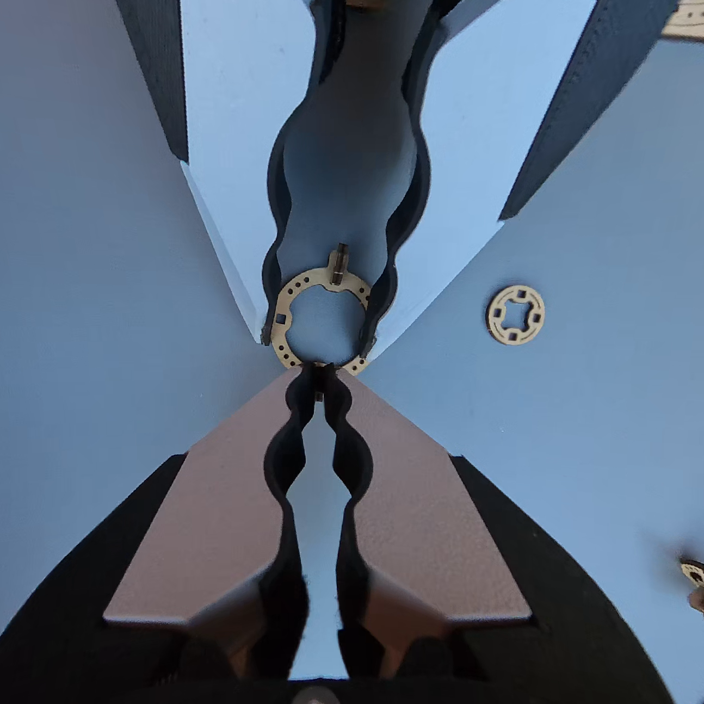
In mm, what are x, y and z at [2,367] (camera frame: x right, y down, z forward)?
(-121, 6, 144)

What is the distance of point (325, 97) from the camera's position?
0.517ft

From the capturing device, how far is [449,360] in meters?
0.17

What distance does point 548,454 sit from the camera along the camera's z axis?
180 mm

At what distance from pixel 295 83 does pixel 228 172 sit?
0.02 m

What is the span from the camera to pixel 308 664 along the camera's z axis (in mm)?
169

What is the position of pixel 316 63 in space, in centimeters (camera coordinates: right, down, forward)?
(-0.7, -5.3, 9.1)

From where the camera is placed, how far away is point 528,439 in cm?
17.8

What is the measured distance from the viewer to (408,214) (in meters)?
0.12

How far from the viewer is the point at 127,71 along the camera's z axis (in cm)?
14.7

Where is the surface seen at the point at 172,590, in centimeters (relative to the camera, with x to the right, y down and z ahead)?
(-2.8, 3.7, 6.2)

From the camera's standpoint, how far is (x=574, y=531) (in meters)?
0.18

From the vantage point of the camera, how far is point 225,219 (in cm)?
11.2
